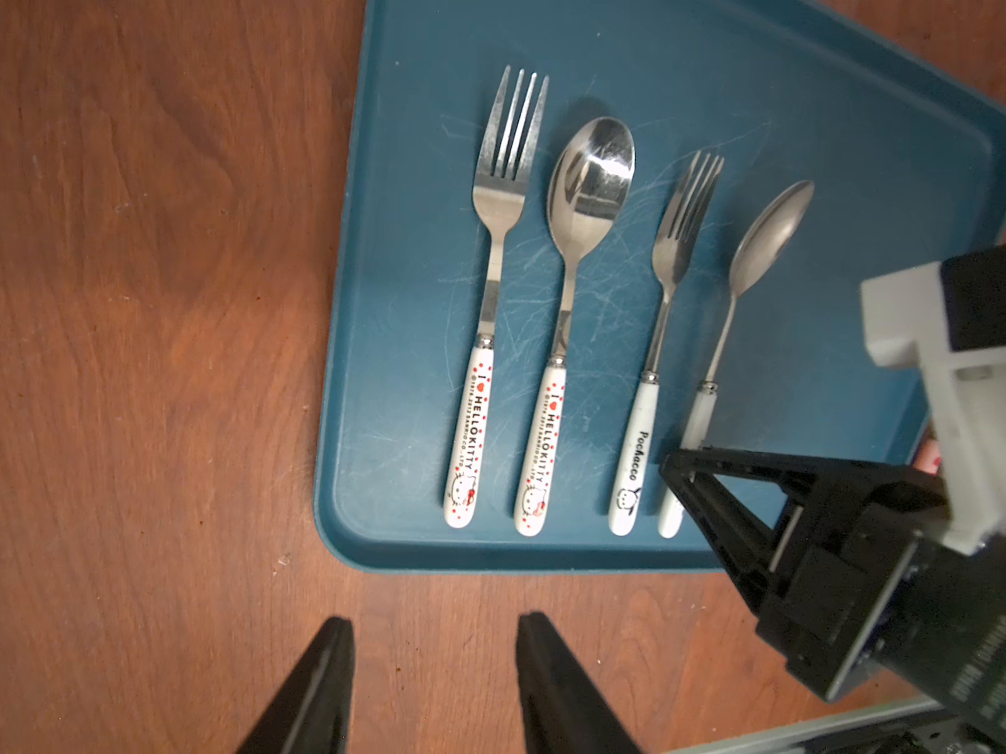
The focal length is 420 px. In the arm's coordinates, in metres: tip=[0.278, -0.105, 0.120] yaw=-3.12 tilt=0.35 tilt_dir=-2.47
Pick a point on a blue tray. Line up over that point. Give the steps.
Blue tray: pixel (824, 97)
Going straight down, the gripper lands at: (379, 438)
Offset right in the image ≈ 0.225 m
Offset up in the image ≈ 0.144 m
Image right, in the arm's axes = (cos(yaw), sin(yaw)) = (cos(-3.12), sin(-3.12)) = (-1.000, -0.022)
Image up, in the arm's axes = (-sin(yaw), cos(yaw)) = (0.022, -1.000)
Move = offset right × image right + offset up × image up = 0.225 × (-1.000, -0.022) + 0.144 × (0.022, -1.000) = (-0.222, -0.149) m
Goal = tip + move = (0.278, -0.105) + (-0.222, -0.149) = (0.056, -0.254) m
Length of the move = √((-0.222)² + (-0.149)²) = 0.267 m
Lined up before moving (within 0.02 m)? 0.267 ≥ 0.02, so no
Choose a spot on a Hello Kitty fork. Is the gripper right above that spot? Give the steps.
Hello Kitty fork: pixel (498, 214)
Going straight down, the gripper lands at: (379, 438)
Offset right in the image ≈ 0.053 m
Offset up in the image ≈ 0.090 m
Image right, in the arm's axes = (cos(yaw), sin(yaw)) = (cos(-3.12), sin(-3.12)) = (-1.000, -0.022)
Image up, in the arm's axes = (-sin(yaw), cos(yaw)) = (0.022, -1.000)
Move = offset right × image right + offset up × image up = 0.053 × (-1.000, -0.022) + 0.090 × (0.022, -1.000) = (-0.051, -0.091) m
Goal = tip + move = (0.278, -0.105) + (-0.051, -0.091) = (0.227, -0.196) m
Length of the move = √((-0.051)² + (-0.091)²) = 0.104 m
Lined up (within 0.02 m)? 0.104 ≥ 0.02, so no
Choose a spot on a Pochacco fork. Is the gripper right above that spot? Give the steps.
Pochacco fork: pixel (670, 261)
Going straight down, the gripper lands at: (379, 438)
Offset right in the image ≈ 0.144 m
Offset up in the image ≈ 0.072 m
Image right, in the arm's axes = (cos(yaw), sin(yaw)) = (cos(-3.12), sin(-3.12)) = (-1.000, -0.022)
Image up, in the arm's axes = (-sin(yaw), cos(yaw)) = (0.022, -1.000)
Move = offset right × image right + offset up × image up = 0.144 × (-1.000, -0.022) + 0.072 × (0.022, -1.000) = (-0.142, -0.075) m
Goal = tip + move = (0.278, -0.105) + (-0.142, -0.075) = (0.136, -0.180) m
Length of the move = √((-0.142)² + (-0.075)²) = 0.161 m
Lined up (within 0.02 m)? 0.161 ≥ 0.02, so no
